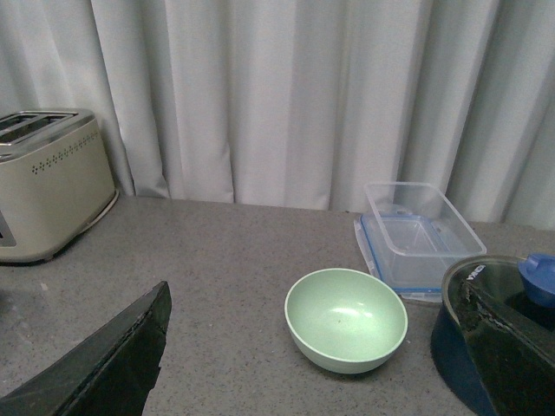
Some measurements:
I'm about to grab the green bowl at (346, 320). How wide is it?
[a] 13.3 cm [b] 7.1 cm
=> [a] 13.3 cm
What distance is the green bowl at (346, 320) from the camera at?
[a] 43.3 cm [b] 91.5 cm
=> [a] 43.3 cm
